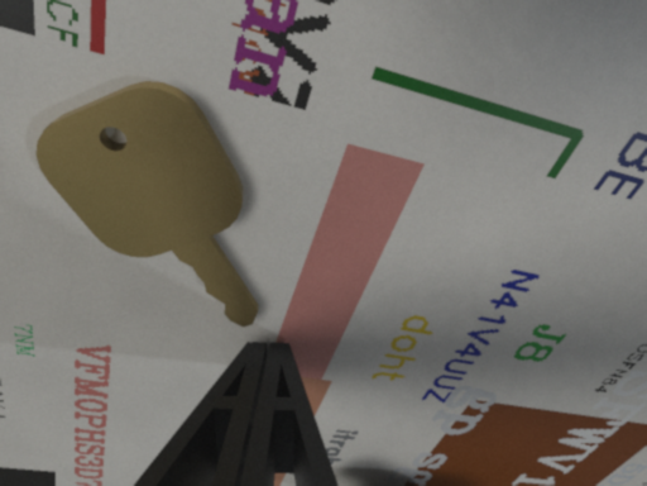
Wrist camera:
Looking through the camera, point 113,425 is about 12.2 cm away.
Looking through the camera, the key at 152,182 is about 7.7 cm away.
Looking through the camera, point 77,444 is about 12.6 cm away.
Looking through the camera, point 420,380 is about 11.9 cm away.
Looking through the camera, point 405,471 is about 14.6 cm away.
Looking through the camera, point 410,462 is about 14.3 cm away.
